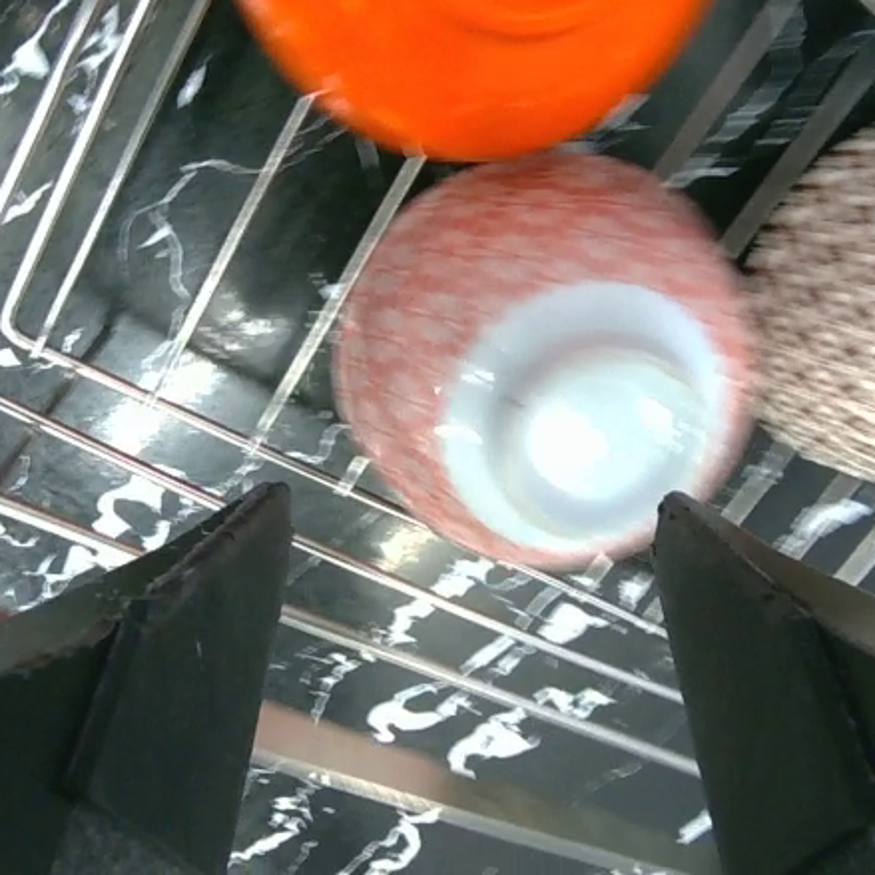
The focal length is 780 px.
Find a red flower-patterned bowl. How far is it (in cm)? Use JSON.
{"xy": [543, 351], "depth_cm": 16.9}
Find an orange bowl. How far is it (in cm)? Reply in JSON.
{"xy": [481, 38], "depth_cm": 14.4}
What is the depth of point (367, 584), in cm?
27.8
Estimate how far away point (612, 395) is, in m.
0.17
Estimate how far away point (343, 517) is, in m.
0.27
